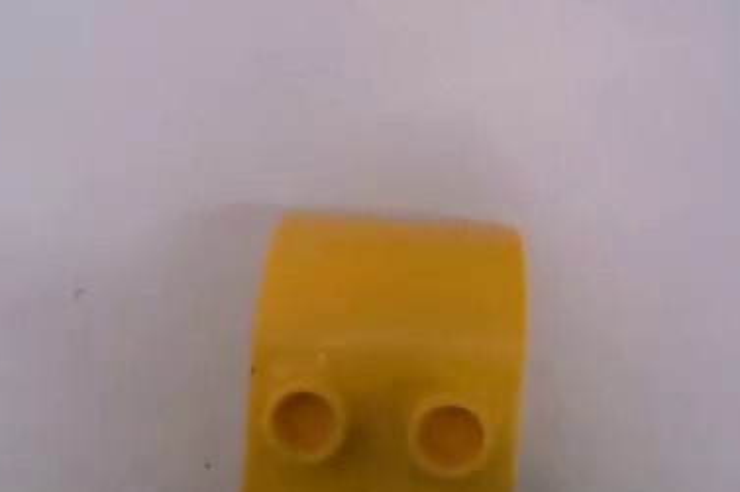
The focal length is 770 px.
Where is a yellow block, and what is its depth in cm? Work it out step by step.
Pixel: (387, 359)
Edge pixels: (247, 438), (513, 459)
Size in pixels = √((513 − 247)² + (459 − 438)²) = 267 px
Real size ≈ 3.0 cm
Depth = focal length × real size ÷ size in pixels = 770 × 3.0 ÷ 267 = 8.7 cm
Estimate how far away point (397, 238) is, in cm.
9.4
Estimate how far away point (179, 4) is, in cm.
10.9
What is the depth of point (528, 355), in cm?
10.7
